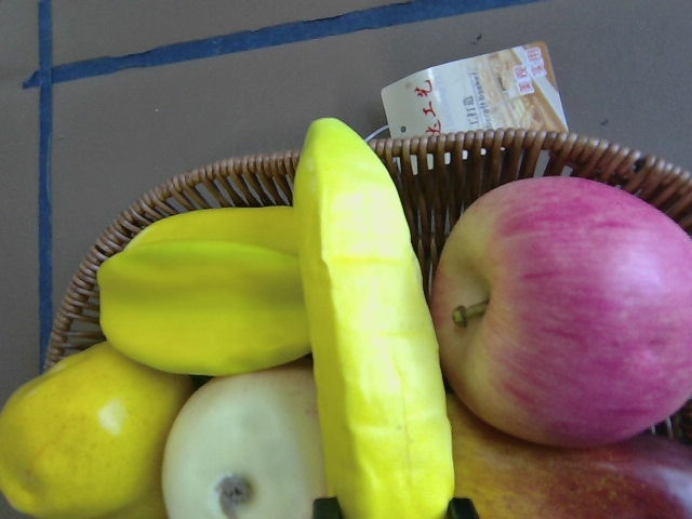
**Question:** Tell me the distance from the viewpoint to the point at (x=111, y=38).
1: 0.113 m 2: 0.278 m 3: 0.072 m 4: 0.177 m
**Answer:** 2

**Question:** What distance is there between the point at (x=623, y=282) and the point at (x=216, y=158)?
1: 0.373 m 2: 0.199 m
**Answer:** 2

**Question:** Work out how far the point at (x=111, y=38) is from the point at (x=70, y=434).
1: 0.083 m 2: 0.052 m 3: 0.134 m 4: 0.214 m
**Answer:** 4

